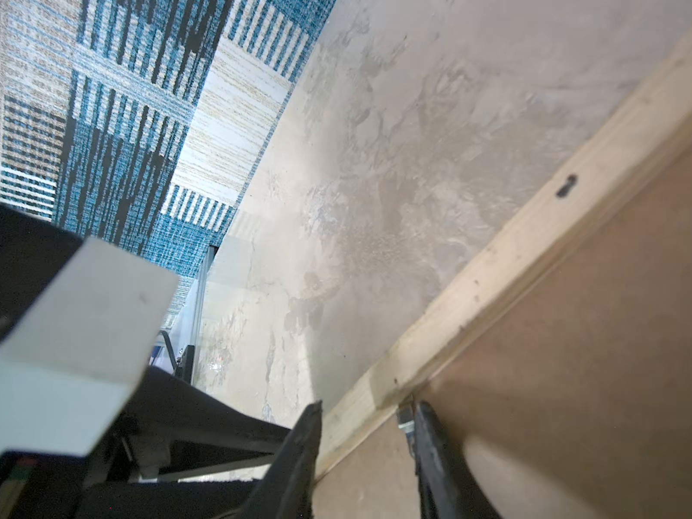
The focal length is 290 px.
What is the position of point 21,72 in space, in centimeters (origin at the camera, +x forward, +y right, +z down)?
(41.8, -42.8, -23.2)

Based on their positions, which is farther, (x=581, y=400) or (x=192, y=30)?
(x=192, y=30)

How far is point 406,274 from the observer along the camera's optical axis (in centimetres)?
13.8

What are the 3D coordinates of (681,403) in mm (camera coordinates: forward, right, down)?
(57, 72, 29)

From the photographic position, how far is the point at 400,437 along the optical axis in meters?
0.104

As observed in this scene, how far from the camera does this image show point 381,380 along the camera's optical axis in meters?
0.107

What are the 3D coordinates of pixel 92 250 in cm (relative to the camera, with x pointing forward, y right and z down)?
(6.8, -5.5, -0.2)

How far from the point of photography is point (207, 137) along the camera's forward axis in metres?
0.516

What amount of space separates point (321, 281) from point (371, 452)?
0.111 m

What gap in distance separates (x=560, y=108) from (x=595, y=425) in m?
0.093

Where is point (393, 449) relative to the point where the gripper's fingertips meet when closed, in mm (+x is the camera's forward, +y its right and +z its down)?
(11, 11, 15)

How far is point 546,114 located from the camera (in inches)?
3.91

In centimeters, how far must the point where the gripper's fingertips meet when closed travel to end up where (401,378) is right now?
1.8

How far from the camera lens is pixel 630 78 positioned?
0.263ft

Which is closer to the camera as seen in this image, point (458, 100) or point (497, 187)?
point (497, 187)

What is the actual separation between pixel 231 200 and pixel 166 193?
0.110 m

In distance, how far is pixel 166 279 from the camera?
3.01 inches

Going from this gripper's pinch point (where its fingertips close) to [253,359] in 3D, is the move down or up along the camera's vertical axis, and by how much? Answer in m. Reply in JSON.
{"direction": "down", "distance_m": 0.036}

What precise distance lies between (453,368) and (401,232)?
0.072 metres

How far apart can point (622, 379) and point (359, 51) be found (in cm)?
28.4

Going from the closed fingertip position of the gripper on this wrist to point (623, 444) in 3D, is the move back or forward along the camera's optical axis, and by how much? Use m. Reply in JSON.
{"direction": "back", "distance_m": 0.032}

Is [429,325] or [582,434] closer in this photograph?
[582,434]

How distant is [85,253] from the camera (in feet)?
0.218

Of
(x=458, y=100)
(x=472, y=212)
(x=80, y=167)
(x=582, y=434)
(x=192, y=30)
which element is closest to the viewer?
(x=582, y=434)

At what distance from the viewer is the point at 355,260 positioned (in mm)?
178

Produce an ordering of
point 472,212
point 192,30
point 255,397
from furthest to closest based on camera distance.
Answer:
point 192,30
point 255,397
point 472,212

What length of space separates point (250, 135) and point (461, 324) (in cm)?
53.3
